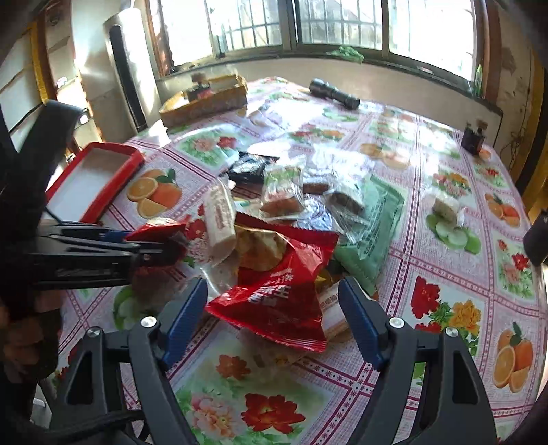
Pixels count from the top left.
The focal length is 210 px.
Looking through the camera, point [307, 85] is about 105.6 cm away.
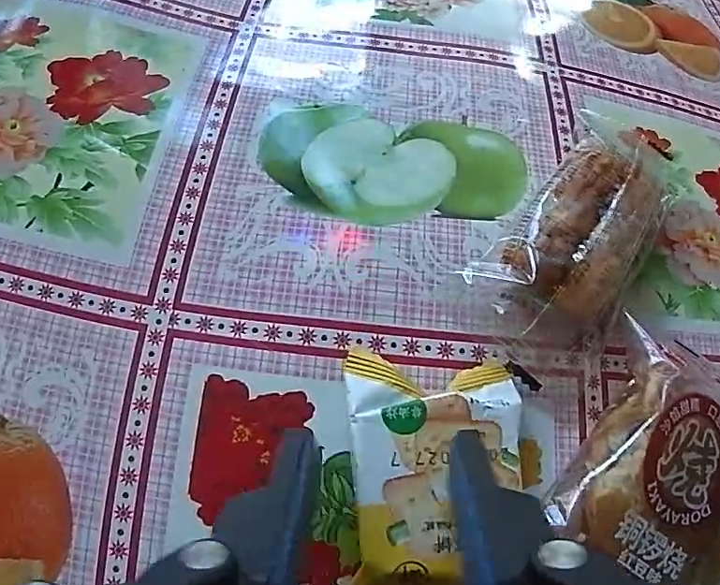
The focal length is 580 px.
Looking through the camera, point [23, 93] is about 16.0 cm away.
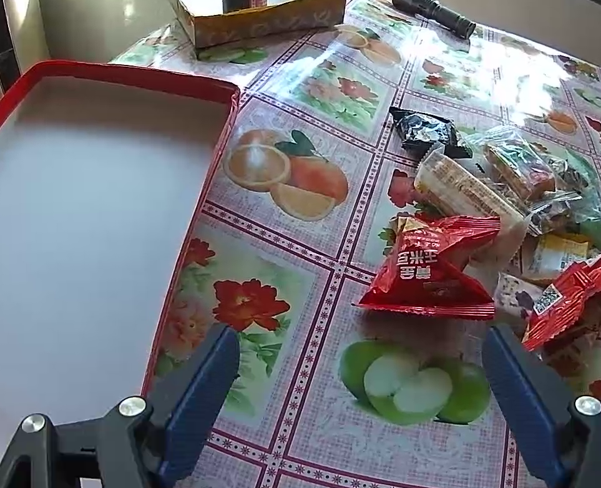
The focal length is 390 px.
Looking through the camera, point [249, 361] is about 19.6 cm away.
